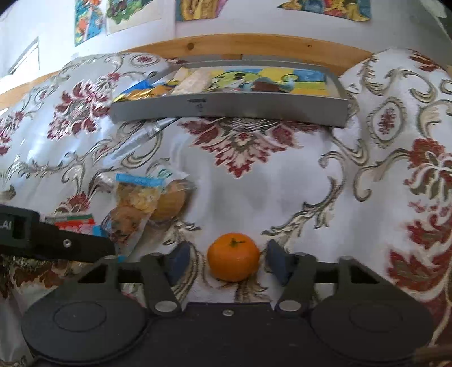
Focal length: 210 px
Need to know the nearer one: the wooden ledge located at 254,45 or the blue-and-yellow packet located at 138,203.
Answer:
the blue-and-yellow packet
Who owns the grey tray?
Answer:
The photo can't show who owns the tray.
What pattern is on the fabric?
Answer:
Swirling floral and paisley shapes
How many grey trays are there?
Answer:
One
